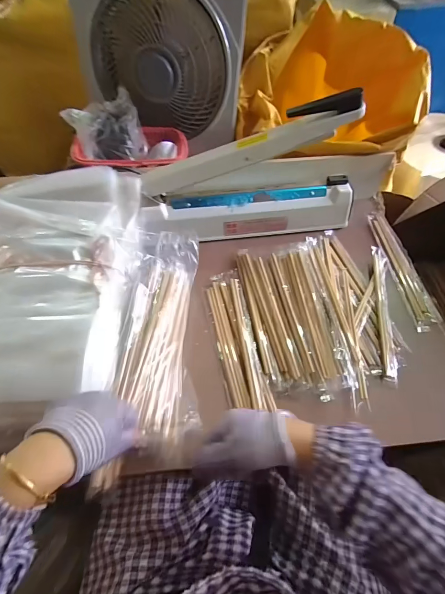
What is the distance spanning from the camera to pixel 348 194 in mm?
595

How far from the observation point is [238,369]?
0.479 meters

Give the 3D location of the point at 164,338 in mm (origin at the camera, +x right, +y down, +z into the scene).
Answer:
(-85, 62, 452)

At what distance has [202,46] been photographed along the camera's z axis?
577mm

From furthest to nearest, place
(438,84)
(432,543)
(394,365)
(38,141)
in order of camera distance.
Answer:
(438,84) > (38,141) > (394,365) > (432,543)

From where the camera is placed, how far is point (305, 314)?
1.670 feet

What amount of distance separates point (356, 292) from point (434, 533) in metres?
0.362

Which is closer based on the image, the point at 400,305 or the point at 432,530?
the point at 432,530

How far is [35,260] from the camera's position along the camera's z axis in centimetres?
49.3

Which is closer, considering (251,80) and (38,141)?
(251,80)

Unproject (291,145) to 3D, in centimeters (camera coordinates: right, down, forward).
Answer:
(11.5, -25.2, 51.2)

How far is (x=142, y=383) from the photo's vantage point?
410 mm

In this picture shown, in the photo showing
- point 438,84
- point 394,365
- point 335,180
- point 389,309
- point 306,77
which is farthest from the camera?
point 438,84

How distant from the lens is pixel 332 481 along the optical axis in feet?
0.903

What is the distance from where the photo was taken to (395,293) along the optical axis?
1.804 feet

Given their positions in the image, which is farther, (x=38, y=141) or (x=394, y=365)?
(x=38, y=141)

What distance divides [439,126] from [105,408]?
1.388m

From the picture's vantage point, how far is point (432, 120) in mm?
1119

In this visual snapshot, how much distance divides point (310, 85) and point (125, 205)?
2.103 ft

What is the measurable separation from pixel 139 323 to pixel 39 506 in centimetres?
23.2

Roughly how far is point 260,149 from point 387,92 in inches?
13.62

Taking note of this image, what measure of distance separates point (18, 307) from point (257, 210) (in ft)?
1.417

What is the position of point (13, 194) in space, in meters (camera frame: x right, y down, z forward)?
(-0.360, -0.176, 0.529)
